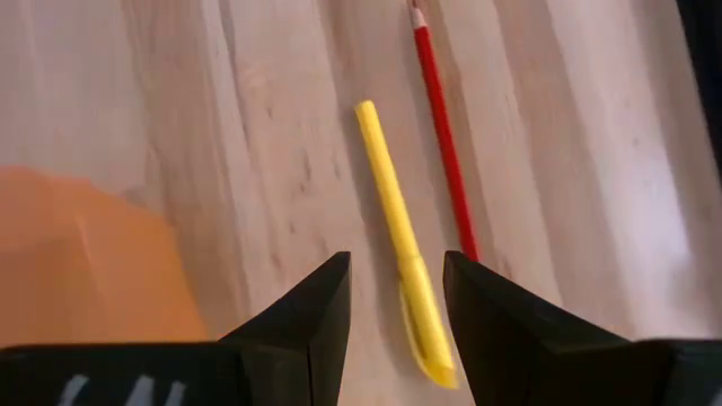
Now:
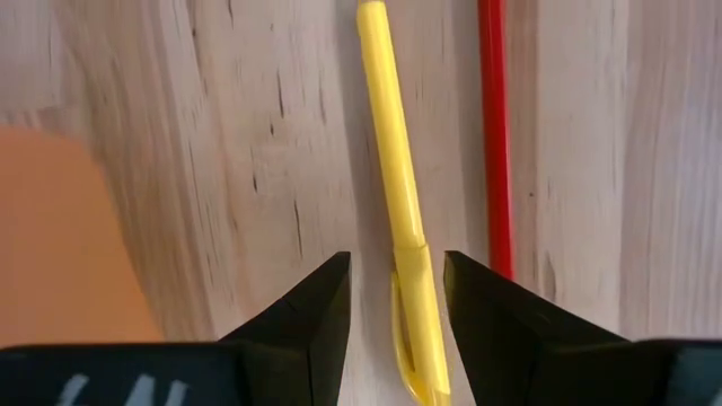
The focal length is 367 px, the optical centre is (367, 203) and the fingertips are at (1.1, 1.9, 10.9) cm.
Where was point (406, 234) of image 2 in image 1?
[405, 247]
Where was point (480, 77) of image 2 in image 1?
[437, 143]
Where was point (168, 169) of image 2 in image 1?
[224, 226]
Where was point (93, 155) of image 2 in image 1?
[165, 219]
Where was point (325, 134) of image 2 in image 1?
[340, 187]
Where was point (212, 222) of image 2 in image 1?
[259, 262]
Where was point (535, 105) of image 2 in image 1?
[474, 155]
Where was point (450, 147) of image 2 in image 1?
[426, 188]
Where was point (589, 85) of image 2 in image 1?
[504, 139]
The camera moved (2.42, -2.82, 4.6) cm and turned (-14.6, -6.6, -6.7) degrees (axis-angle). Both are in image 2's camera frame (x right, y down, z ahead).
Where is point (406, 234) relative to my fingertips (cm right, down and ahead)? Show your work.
Same point in image 1: (405, 247)
Lens distortion: small
Without the rotation = (405, 247) rotated by (14.6, 6.6, 6.7) degrees = (449, 160)
Parallax in y = 160 - 234 = -74 px
Pixels from centre = 160 - 203 = -43 px
Depth = (focal length * move down - pixels from centre * move ahead) / parallax = (367 * (-2.82) - (-43) * 4.6) / (-74) = (-1034.94 - (-197.8)) / (-74) = -837.14 / (-74) = 11.3 cm
Right of the camera = (x - centre x) * depth / focal length = (406 - 367) * 11.3 / 367 = 1.2 cm
Down from the camera = (y - centre y) * depth / focal length = (234 - 203) * 11.3 / 367 = 1.0 cm
From the fingertips = (right, down, depth) - fingertips = (1.2, 1.0, 11.3) - (1.1, 1.9, 10.9) = (0.1, -0.9, 0.4) cm
Between the fingers? maybe
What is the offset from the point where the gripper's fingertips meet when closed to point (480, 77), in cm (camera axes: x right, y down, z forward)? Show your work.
Same point in image 1: (437, 143)
Lens distortion: small
Without the rotation = (437, 143) rotated by (14.6, 6.6, 6.7) degrees = (503, 49)
Parallax in y = 49 - 77 = -28 px
Pixels from centre = 49 - 203 = -154 px
Depth = (focal length * move down - pixels from centre * move ahead) / parallax = (367 * (-2.82) - (-154) * 4.6) / (-28) = (-1034.94 - (-708.4)) / (-28) = -326.54 / (-28) = 11.7 cm
Right of the camera = (x - centre x) * depth / focal length = (480 - 367) * 11.7 / 367 = 3.6 cm
Down from the camera = (y - centre y) * depth / focal length = (77 - 203) * 11.7 / 367 = -4.0 cm
From the fingertips = (right, down, depth) - fingertips = (3.6, -4.0, 11.7) - (1.1, 1.9, 10.9) = (2.5, -5.9, 0.8) cm
Between the fingers? no
